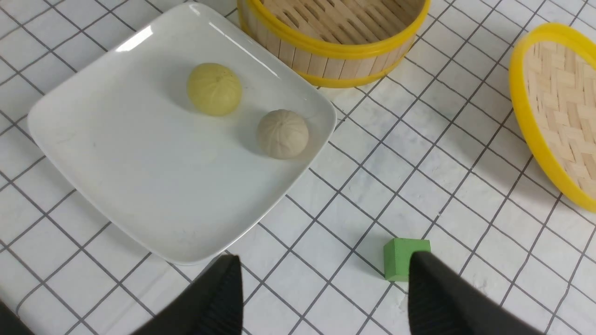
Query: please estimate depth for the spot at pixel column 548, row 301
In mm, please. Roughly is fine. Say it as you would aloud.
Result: four hundred sixteen millimetres
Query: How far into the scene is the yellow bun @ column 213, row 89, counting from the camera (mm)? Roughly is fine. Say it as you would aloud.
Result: four hundred fifteen millimetres
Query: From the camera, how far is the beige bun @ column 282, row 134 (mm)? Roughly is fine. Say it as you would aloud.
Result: four hundred six millimetres
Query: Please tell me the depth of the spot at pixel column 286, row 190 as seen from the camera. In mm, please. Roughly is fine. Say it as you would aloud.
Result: four hundred ten millimetres
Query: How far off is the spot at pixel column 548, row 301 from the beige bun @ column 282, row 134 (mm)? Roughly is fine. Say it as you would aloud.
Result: three hundred seven millimetres
